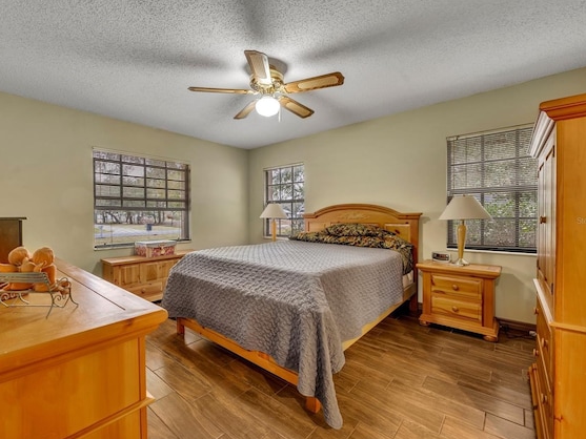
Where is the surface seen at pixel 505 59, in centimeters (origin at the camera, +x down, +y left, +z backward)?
(-133, -175, -244)

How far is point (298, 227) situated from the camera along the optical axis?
15.8ft

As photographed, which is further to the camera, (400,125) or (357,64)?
(400,125)

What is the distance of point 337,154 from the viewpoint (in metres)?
4.22

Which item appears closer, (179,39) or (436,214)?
(179,39)

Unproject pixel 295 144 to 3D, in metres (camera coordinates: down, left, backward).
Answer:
(-1.25, -0.02, -4.70)

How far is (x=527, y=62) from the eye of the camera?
2505 millimetres

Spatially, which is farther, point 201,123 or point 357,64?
point 201,123

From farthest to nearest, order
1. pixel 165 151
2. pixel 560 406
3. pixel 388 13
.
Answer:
pixel 165 151
pixel 388 13
pixel 560 406

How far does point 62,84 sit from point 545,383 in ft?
13.7

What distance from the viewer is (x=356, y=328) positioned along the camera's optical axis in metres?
2.08

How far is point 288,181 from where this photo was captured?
4923 millimetres

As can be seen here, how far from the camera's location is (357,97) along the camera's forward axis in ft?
10.2

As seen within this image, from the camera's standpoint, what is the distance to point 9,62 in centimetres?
220

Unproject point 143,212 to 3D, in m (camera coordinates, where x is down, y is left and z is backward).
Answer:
(-0.10, 2.14, -3.91)

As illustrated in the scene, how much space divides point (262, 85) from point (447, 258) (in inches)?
99.5

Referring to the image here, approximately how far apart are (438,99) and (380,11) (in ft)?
5.84

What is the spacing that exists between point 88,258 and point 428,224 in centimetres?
414

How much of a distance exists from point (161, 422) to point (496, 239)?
340cm

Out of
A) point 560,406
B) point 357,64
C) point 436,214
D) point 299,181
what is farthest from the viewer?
point 299,181

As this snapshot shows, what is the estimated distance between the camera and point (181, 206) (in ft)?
14.2

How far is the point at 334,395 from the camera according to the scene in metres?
1.60

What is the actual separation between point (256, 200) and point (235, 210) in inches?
17.7
